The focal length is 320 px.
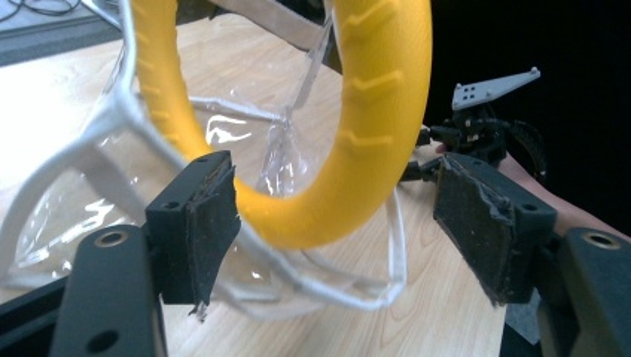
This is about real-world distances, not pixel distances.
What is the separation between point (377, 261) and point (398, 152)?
0.213 metres

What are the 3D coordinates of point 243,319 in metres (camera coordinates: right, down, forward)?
(-0.059, 0.115, 0.263)

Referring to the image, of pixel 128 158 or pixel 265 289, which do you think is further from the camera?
pixel 128 158

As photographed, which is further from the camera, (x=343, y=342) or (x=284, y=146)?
(x=284, y=146)

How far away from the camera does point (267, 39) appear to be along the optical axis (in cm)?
59.0

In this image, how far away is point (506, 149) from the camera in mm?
398

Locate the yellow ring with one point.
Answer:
(357,149)

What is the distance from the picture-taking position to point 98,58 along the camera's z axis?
42.9 cm

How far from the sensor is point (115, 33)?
1.636 metres

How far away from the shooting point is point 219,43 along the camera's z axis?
534mm

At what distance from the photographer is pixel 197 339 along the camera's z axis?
24.4cm

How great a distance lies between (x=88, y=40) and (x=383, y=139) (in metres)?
1.906

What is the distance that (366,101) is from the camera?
141 mm

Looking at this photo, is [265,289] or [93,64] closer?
[265,289]

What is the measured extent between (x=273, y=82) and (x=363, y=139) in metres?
0.389

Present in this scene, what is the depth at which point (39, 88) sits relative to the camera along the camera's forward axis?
1.202ft

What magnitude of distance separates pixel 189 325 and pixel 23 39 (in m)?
1.823

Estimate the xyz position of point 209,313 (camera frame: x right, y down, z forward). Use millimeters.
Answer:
(-86, 108, 259)
